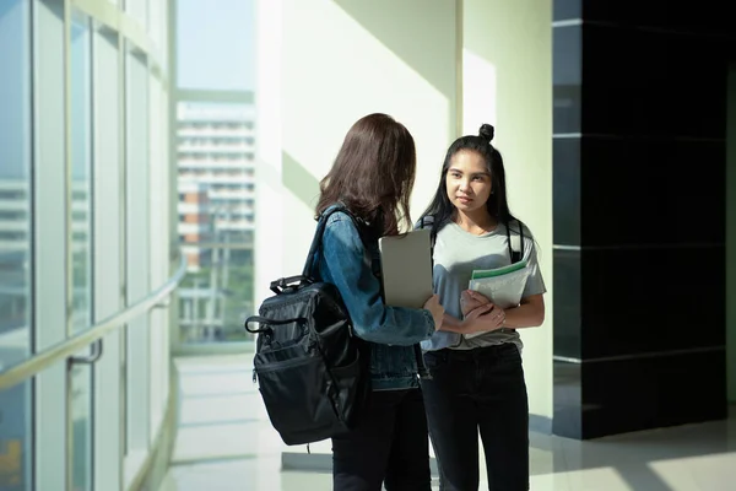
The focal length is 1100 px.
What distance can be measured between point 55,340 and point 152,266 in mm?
3559

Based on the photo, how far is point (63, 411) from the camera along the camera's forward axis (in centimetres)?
394

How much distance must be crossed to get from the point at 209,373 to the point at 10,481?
7.74 meters

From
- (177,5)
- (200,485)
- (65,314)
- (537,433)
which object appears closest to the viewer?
(65,314)

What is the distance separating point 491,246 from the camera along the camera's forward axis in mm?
3523

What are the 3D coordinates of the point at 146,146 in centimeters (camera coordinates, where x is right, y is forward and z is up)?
(-142, 705, 63)

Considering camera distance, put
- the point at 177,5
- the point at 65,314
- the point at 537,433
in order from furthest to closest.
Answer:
the point at 177,5, the point at 537,433, the point at 65,314

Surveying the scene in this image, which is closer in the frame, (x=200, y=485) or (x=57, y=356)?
(x=57, y=356)

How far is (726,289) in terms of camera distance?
28.8 feet

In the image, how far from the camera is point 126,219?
5.89 metres

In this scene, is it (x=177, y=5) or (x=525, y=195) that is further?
(x=177, y=5)

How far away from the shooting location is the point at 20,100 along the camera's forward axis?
346 cm

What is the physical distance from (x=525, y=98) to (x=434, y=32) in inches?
65.1

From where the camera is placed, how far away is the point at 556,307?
7457mm

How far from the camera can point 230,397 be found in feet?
30.8

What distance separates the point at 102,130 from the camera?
17.1ft

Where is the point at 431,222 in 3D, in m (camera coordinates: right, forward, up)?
(0.21, 3.65, 0.08)

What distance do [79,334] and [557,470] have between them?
11.2 ft

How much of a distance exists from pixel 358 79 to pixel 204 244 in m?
7.61

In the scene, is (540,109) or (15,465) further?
(540,109)

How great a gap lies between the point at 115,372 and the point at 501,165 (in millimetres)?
2680

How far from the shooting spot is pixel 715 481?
243 inches

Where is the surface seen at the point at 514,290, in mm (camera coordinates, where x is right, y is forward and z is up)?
(464, 3475, -142)
